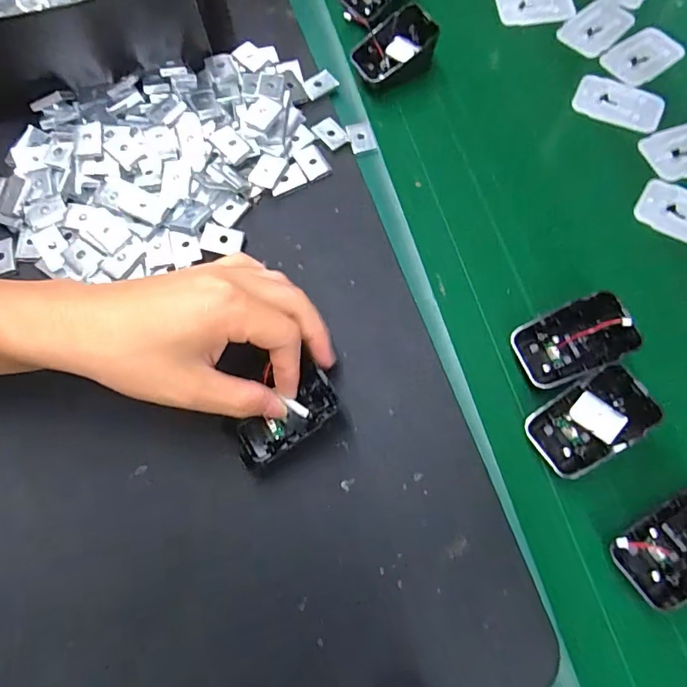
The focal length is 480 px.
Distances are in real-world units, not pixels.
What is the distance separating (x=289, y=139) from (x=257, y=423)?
0.736ft

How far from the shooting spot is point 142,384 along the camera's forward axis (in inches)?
9.45

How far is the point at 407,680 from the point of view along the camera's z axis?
255mm

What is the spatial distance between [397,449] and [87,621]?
0.660 ft

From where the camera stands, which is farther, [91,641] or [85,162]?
[85,162]

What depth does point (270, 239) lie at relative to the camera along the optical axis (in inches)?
13.96

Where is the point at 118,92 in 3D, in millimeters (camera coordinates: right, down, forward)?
(-177, -198, 378)

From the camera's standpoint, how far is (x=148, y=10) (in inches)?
13.77

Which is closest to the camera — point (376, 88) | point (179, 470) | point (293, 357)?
point (293, 357)

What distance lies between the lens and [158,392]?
0.796 feet

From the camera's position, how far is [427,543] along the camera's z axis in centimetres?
27.9

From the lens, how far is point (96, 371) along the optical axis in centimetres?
23.8

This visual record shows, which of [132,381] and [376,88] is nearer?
[132,381]

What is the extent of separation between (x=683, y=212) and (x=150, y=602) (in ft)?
1.476

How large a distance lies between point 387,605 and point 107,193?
1.083ft

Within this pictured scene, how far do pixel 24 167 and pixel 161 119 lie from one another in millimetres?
110

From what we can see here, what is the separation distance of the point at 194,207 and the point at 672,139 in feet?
1.245

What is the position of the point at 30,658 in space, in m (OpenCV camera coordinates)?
(-0.171, 0.173, 0.263)

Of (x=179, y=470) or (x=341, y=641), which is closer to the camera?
(x=341, y=641)

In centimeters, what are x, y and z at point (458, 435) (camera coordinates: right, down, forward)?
(7.1, 5.7, 29.8)

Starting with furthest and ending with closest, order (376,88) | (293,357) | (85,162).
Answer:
(376,88)
(85,162)
(293,357)

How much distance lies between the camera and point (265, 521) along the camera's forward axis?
0.951 ft

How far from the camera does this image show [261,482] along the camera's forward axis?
0.976 feet
